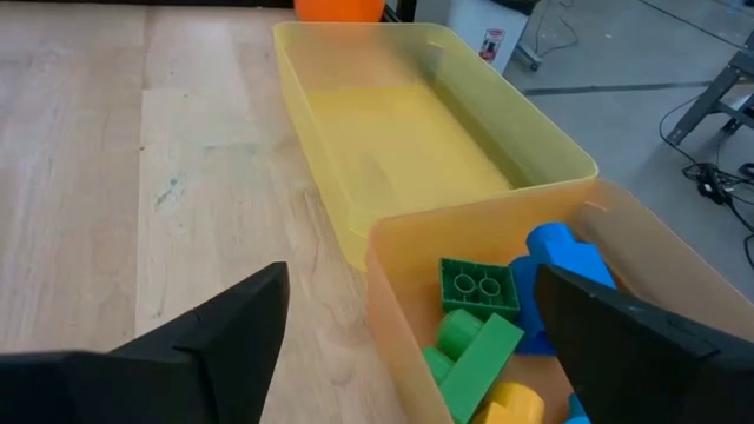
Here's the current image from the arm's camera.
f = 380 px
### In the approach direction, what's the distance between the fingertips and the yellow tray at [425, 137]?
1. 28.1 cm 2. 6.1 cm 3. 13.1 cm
1. 28.1 cm

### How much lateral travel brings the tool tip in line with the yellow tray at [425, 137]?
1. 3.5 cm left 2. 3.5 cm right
2. 3.5 cm right

